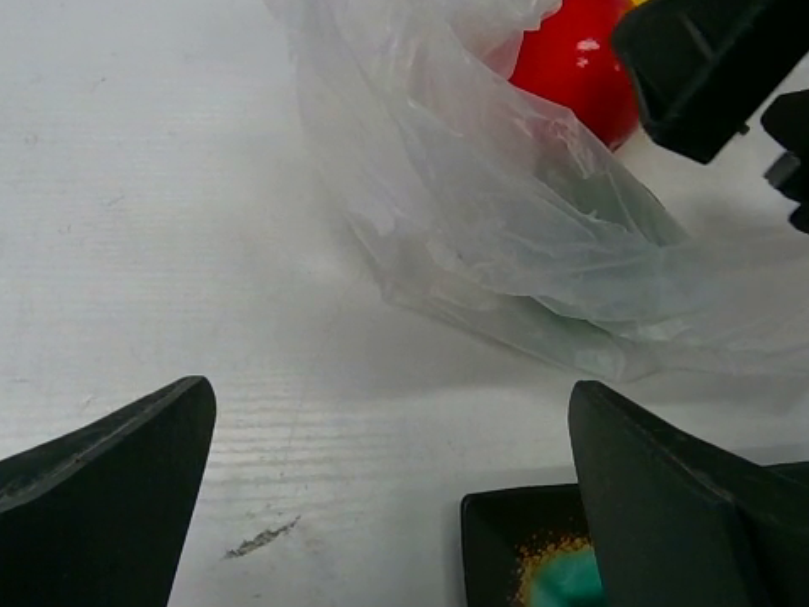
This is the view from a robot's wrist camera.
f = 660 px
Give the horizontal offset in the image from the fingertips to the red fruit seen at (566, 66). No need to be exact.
Around 6 cm right.
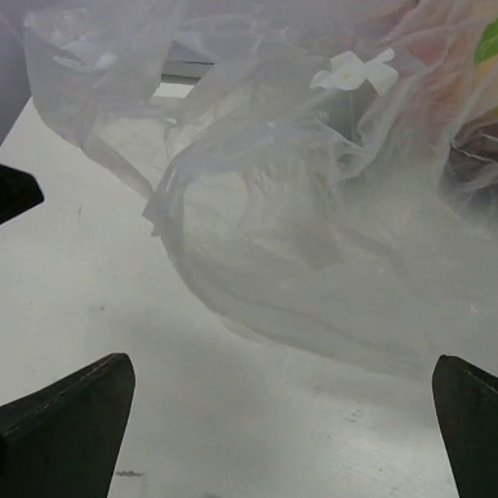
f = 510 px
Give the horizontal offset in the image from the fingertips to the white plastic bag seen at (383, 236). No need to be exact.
Around 8 cm right.
